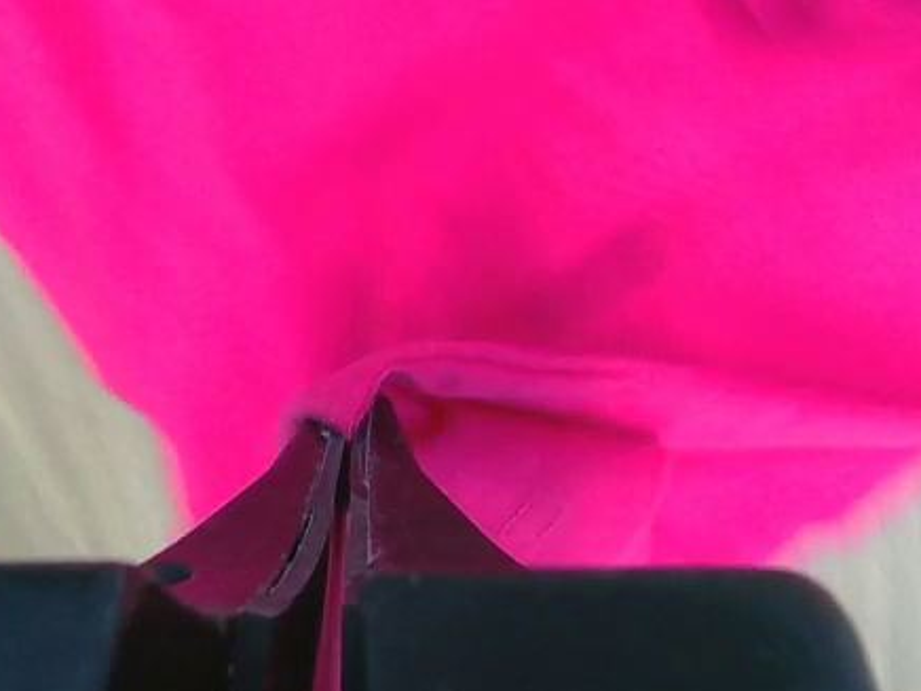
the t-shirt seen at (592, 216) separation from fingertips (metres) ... 0.104
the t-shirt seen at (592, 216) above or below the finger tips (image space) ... above
